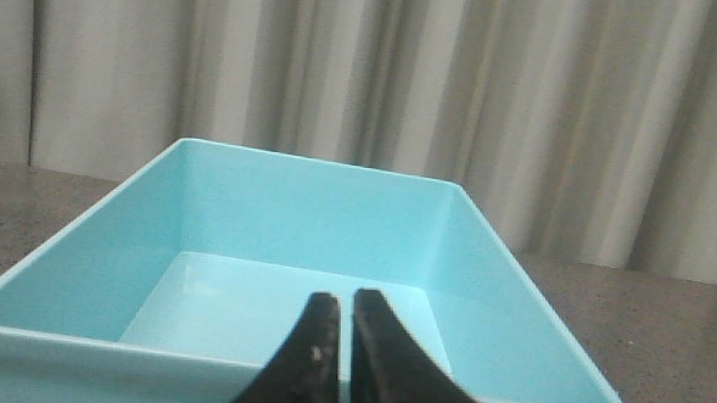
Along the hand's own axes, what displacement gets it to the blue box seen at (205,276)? 0.107 metres to the left, 0.159 metres down and 0.330 metres forward.
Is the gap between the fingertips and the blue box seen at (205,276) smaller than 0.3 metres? No.
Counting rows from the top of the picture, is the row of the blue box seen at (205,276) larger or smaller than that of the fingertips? Smaller.
